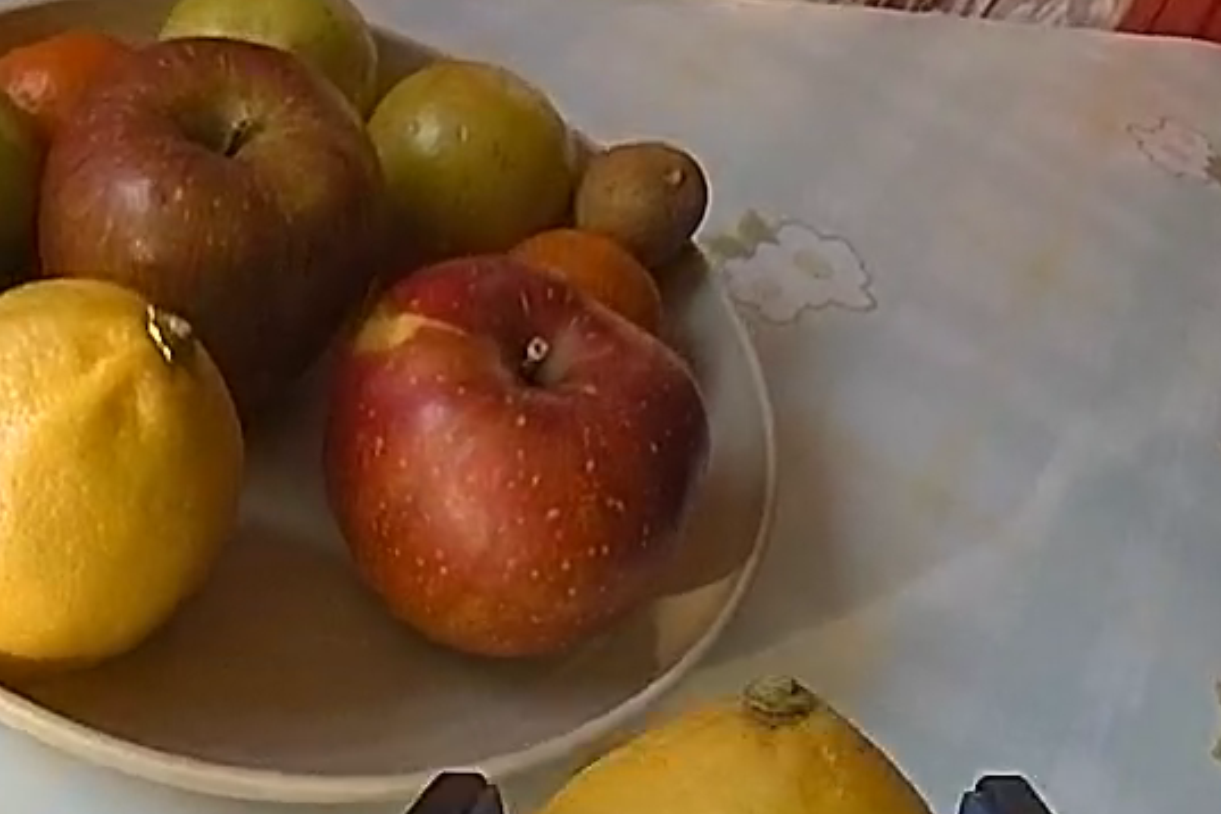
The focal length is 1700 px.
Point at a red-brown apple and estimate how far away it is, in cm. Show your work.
Position in the image: (508, 439)
Opposite edges: (335, 377), (672, 546)
Apparent size = sqrt((672 - 335)**2 + (546 - 377)**2) = 377 px
Real size ~ 5.9 cm
Distance from the camera = focal length * real size / apparent size = 1700 * 5.9 / 377 = 26.6 cm
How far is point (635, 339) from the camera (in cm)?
27.8
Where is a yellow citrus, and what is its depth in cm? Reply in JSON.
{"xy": [53, 460], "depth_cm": 21.6}
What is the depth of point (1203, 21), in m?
0.741
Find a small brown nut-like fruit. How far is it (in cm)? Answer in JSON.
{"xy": [635, 194], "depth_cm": 33.6}
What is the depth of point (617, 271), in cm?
32.5
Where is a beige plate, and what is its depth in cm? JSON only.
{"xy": [280, 685], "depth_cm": 26.8}
